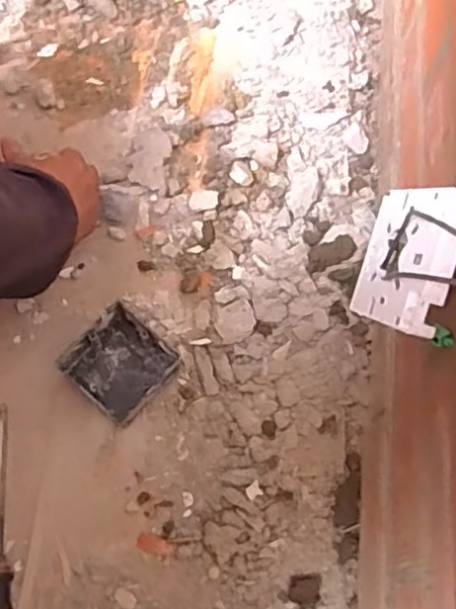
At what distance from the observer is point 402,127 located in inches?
22.85

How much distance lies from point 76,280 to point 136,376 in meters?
0.11

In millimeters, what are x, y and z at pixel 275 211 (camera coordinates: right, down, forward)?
(48, -93, 625)

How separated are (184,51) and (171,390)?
398 millimetres

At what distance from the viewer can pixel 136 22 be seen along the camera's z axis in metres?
0.74

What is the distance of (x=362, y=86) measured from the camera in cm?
71.2

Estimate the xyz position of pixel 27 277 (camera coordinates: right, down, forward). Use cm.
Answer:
(-12.9, -1.8, 41.5)

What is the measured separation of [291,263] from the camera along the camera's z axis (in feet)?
1.92

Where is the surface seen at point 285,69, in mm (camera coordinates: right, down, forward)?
(67, -266, 716)

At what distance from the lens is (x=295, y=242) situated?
24.14 inches

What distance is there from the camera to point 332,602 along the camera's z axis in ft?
1.61

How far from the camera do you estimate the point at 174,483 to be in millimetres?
523

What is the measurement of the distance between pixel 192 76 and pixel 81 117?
0.13 metres

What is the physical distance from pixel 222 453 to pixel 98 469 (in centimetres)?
10.3

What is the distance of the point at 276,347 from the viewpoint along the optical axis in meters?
0.57

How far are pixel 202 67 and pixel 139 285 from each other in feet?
0.91

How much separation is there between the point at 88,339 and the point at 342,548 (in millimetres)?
268

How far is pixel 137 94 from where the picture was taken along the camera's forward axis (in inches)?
27.28
